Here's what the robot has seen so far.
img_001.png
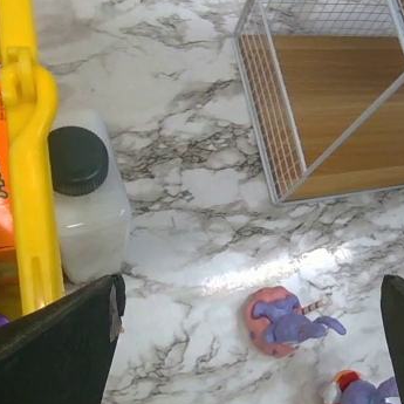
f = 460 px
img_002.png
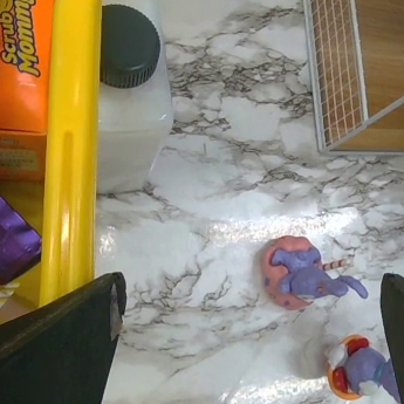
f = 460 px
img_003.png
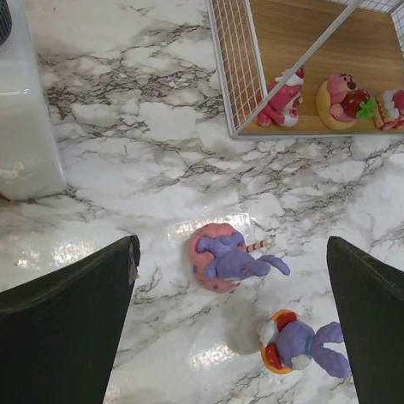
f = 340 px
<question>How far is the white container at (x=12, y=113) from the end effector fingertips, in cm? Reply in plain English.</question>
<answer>Distance from the fingertips to the white container at (x=12, y=113): 11.1 cm.</answer>
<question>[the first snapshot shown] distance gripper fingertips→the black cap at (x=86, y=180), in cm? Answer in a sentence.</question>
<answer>The straight-line distance between the gripper tips and the black cap at (x=86, y=180) is 13.5 cm.</answer>
